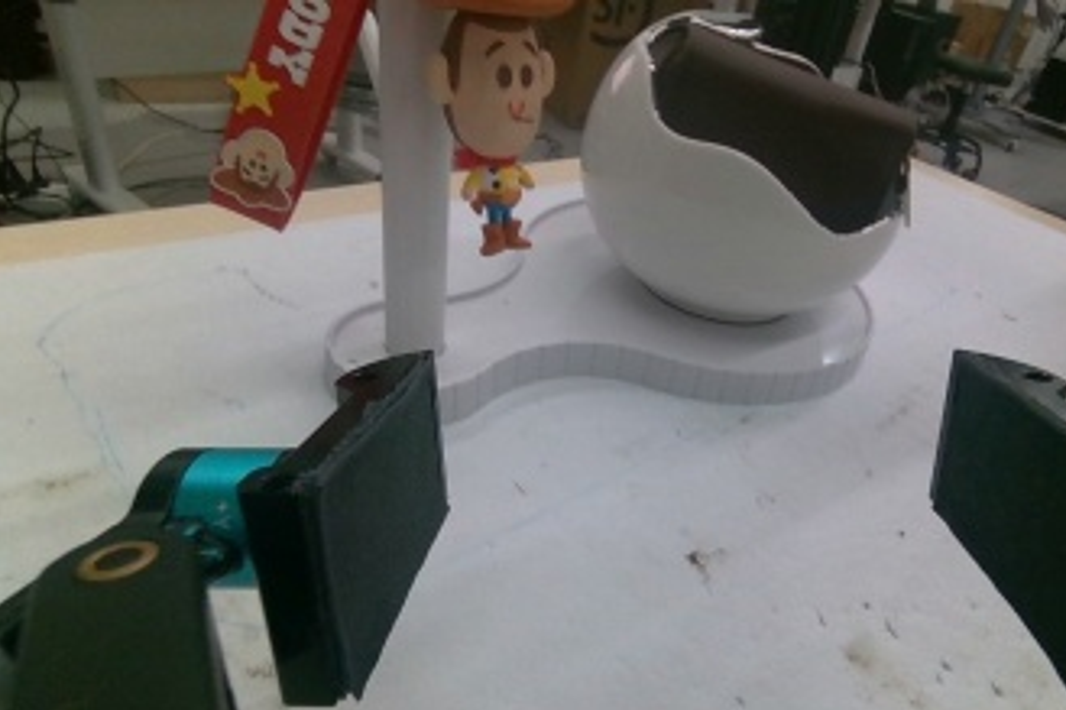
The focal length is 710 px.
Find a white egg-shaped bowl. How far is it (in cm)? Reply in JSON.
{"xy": [737, 212], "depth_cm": 24.5}
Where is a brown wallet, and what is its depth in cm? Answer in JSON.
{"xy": [792, 134], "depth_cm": 24.8}
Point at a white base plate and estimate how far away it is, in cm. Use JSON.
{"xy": [623, 345], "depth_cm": 27.0}
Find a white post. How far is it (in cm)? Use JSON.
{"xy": [413, 212], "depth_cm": 21.2}
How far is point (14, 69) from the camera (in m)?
2.019
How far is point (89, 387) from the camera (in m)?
0.217
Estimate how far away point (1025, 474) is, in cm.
8.7
